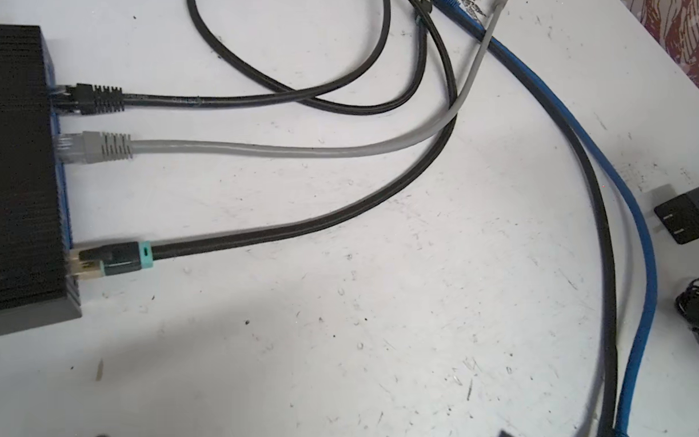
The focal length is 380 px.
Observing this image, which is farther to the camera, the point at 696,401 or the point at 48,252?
the point at 696,401

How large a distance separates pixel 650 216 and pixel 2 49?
47.3 centimetres

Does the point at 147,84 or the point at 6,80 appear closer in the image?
the point at 6,80

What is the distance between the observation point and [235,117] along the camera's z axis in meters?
0.243

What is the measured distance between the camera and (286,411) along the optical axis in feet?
0.585

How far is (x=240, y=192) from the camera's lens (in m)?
0.221

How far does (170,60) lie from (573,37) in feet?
1.431

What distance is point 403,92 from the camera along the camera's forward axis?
319 millimetres

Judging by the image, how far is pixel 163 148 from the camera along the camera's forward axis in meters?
0.211

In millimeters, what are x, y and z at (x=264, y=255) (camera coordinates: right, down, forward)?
(-48, 19, 209)

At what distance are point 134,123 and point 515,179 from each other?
27.6 cm

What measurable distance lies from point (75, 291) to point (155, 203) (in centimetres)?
6.0

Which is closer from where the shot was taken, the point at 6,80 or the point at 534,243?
the point at 6,80

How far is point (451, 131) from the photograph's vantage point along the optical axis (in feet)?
1.005

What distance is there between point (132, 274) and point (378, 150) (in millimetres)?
166

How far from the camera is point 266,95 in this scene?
250mm

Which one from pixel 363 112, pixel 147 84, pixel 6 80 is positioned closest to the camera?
pixel 6 80

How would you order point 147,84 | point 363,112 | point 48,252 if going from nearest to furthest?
point 48,252 → point 147,84 → point 363,112

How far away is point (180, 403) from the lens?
0.162 metres

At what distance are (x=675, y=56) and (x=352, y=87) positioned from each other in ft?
1.792

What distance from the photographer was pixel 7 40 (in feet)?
0.572

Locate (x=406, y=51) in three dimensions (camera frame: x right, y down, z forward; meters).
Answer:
(0.046, -0.134, 0.344)

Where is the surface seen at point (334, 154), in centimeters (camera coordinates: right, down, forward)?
(-1.1, -3.9, 25.7)
